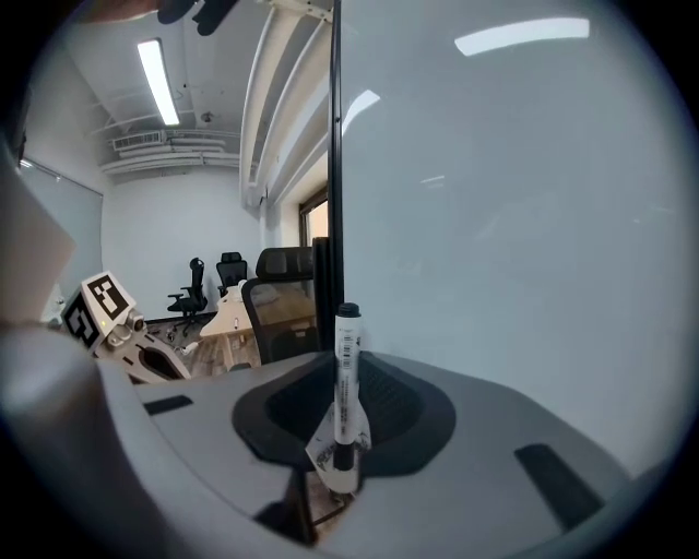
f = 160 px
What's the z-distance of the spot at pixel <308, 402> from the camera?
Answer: approximately 8 cm
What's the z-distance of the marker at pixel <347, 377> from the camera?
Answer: approximately 10 cm
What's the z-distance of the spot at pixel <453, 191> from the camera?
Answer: approximately 7 cm
